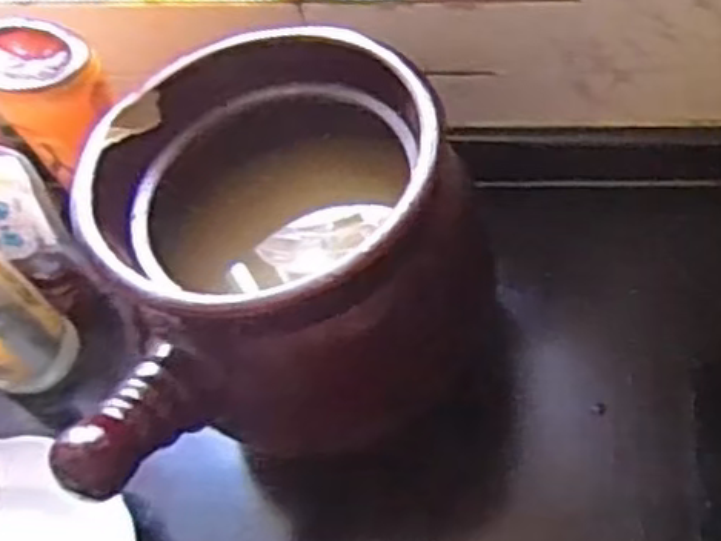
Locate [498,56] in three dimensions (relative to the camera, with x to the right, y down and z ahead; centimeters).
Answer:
(9.7, -15.1, 65.0)

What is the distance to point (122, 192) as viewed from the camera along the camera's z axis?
561 mm

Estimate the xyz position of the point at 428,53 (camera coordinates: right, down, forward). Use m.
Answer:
(0.047, -0.150, 0.644)

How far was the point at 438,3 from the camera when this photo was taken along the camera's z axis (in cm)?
62.7

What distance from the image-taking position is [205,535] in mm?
634

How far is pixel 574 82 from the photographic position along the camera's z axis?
2.147ft

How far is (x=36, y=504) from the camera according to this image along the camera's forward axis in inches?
26.80

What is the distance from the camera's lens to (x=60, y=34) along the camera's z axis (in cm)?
59.2

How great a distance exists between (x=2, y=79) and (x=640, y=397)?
433mm

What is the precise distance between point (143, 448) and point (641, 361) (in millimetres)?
313

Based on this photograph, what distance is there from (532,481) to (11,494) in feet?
1.080

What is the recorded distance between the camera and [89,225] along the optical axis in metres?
0.522

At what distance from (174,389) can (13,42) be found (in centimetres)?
23.5

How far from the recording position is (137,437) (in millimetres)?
513

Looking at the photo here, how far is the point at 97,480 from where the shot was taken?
504mm

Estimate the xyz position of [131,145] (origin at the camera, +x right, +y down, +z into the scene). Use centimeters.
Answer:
(-12.0, -7.2, 56.6)
